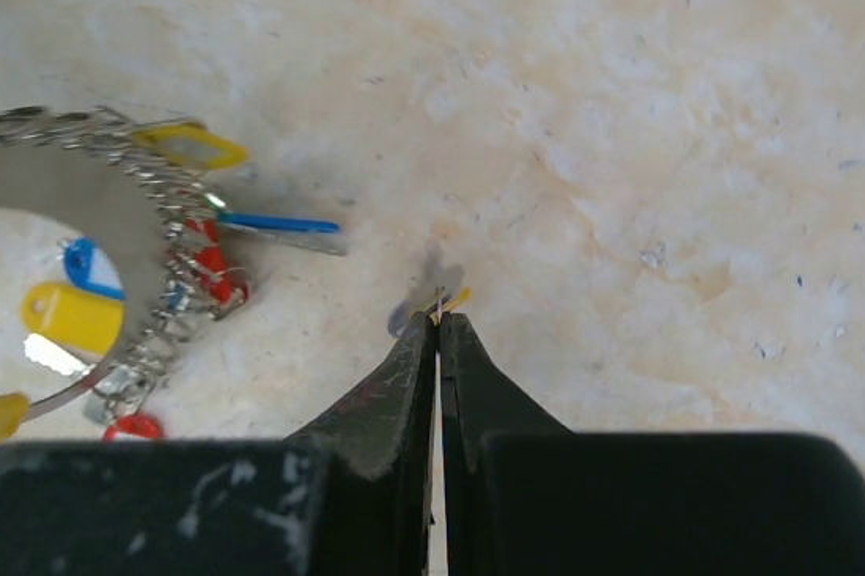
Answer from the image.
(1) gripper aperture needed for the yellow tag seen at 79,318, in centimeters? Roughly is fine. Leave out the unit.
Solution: 2
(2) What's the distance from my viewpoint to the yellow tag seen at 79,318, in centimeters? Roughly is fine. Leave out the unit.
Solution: 24
